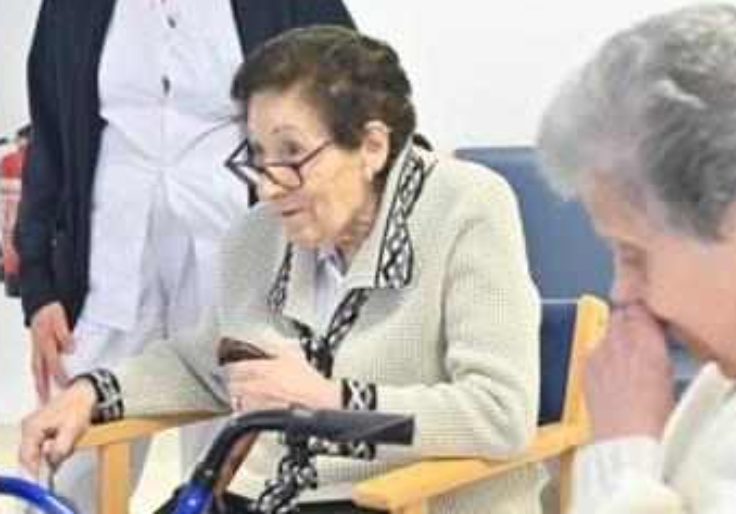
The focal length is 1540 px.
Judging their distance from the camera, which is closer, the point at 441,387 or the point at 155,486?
the point at 441,387

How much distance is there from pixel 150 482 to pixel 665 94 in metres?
3.34

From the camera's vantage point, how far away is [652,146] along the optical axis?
3.54ft

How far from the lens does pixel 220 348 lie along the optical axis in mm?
2069

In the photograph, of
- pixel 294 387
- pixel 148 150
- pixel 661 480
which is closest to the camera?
pixel 661 480

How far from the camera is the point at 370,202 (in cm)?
205

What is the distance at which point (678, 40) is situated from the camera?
3.56 ft

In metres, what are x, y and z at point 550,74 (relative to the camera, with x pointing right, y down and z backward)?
(0.52, -0.52, -4.46)

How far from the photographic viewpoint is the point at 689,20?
110 centimetres

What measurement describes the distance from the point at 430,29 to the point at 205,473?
10.0ft

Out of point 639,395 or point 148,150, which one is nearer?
point 639,395

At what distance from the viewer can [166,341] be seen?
7.17ft

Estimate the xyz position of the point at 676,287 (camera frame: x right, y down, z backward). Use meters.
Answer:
(0.22, 0.02, -1.11)

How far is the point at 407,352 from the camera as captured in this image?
1980mm

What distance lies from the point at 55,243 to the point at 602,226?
1419 mm

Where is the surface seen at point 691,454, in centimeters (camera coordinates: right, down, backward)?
(24, 15, -116)

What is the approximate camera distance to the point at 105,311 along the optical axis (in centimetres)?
234

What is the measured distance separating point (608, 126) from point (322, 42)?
0.96m

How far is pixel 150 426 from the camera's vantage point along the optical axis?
6.87 ft

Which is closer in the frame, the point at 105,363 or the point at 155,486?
the point at 105,363

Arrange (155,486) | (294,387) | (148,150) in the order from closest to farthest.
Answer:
(294,387) < (148,150) < (155,486)

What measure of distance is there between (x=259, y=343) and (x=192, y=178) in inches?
14.7

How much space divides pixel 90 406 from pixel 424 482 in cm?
50
